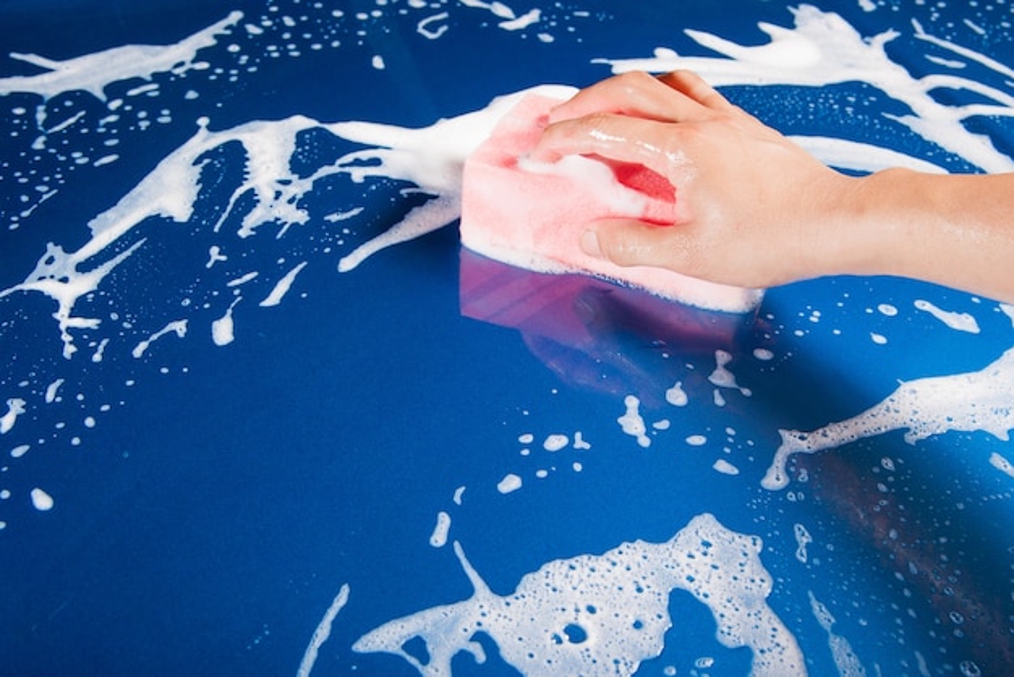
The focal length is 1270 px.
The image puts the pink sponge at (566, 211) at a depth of 67.1 cm.
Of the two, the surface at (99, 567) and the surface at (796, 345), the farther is the surface at (796, 345).
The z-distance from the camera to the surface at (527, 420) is 62.2 cm.
